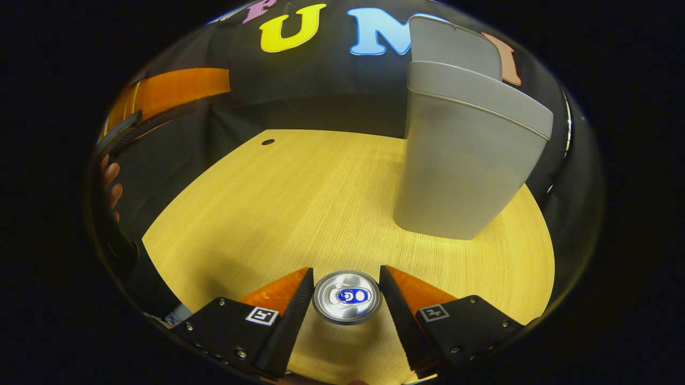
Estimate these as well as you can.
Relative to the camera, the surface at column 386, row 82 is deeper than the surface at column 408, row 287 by 12in.
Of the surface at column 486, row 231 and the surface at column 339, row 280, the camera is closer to the surface at column 339, row 280.
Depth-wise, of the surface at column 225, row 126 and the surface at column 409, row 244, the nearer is the surface at column 409, row 244.
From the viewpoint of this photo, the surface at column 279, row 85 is 20in away.
